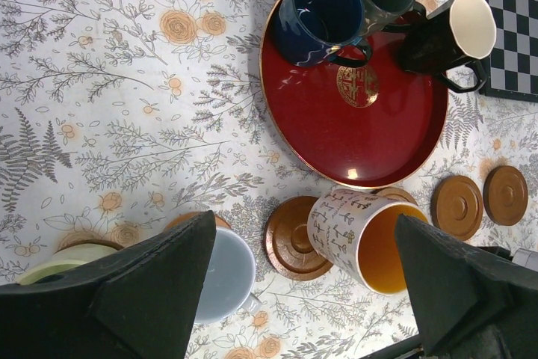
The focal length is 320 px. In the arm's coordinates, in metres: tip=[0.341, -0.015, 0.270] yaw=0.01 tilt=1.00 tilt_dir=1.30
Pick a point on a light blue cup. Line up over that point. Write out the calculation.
Light blue cup: at (230, 277)
Spot straight below the gripper: (221, 211)
Error right in the picture: about -0.004 m
Error up in the picture: about -0.059 m
Picture right, in the arm's axes = (cos(yaw), sin(yaw)) = (cos(0.01), sin(0.01)) = (1.000, 0.010)
Picture up, in the arm's axes = (-sin(yaw), cos(yaw)) = (-0.010, 1.000)
Move = error right * picture right + error up * picture up = -0.004 * (1.000, 0.010) + (-0.059) * (-0.010, 1.000) = (-0.003, -0.059) m
Target = tip + move = (0.341, -0.015) + (-0.003, -0.059) = (0.338, -0.074) m
Length of the move = sqrt((-0.003)^2 + (-0.059)^2) = 0.059 m
Lined up to begin with (within 0.02 m)? 0.059 >= 0.02, so no
